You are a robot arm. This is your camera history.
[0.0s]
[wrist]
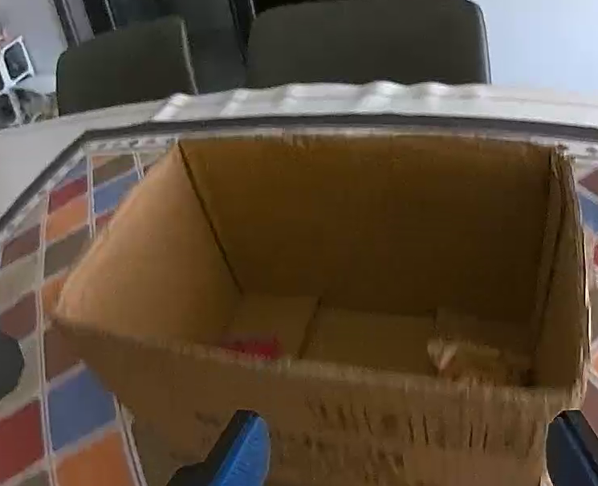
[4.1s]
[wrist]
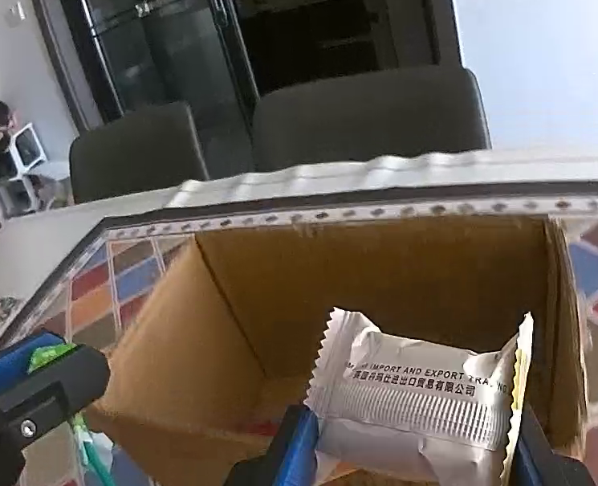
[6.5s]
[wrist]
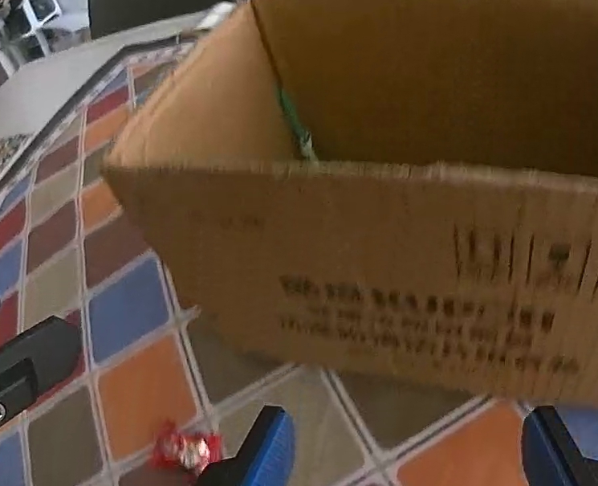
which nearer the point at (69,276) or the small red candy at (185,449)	small red candy at (185,449)
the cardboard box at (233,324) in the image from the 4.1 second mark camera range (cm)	36.7
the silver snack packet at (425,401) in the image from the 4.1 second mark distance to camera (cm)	9.9
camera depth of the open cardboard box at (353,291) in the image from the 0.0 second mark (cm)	34.6
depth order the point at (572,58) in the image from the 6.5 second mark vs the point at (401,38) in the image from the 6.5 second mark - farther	point at (401,38) in the image from the 6.5 second mark
